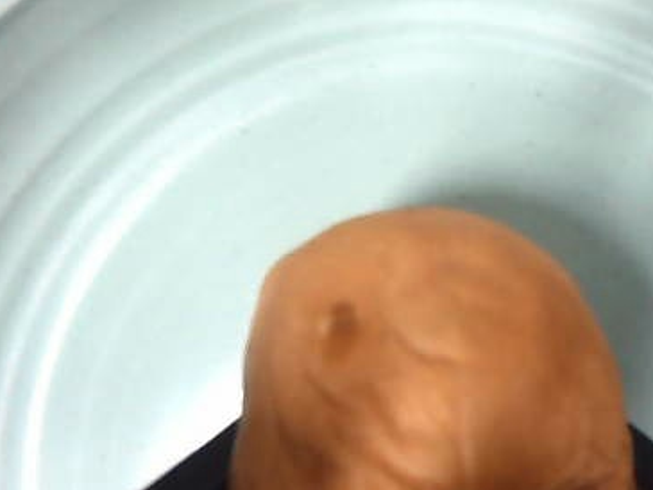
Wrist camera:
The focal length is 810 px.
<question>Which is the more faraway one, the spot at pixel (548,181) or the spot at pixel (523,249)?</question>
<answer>the spot at pixel (548,181)</answer>
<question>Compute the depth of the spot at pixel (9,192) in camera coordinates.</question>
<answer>13.8 cm</answer>
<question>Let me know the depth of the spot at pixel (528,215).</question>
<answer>12.8 cm</answer>
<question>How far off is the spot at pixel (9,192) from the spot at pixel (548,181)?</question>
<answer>8.7 cm</answer>
